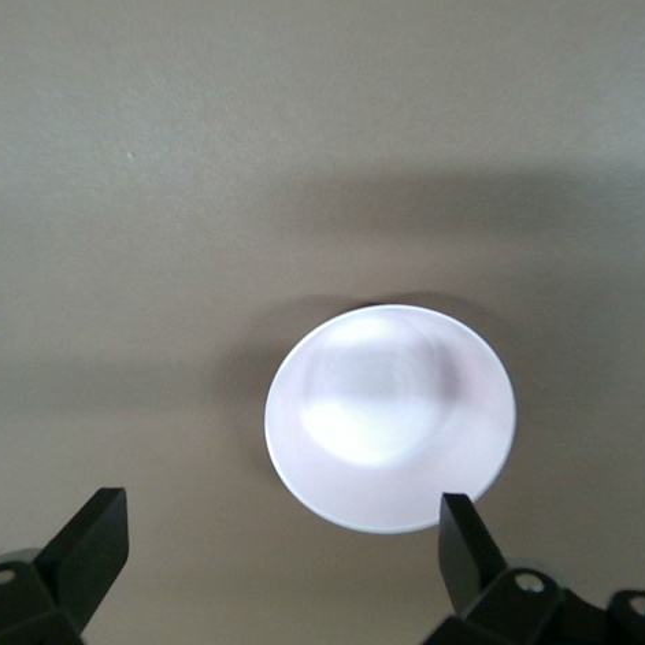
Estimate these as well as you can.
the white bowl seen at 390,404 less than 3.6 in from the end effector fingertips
No.
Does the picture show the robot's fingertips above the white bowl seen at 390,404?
No.
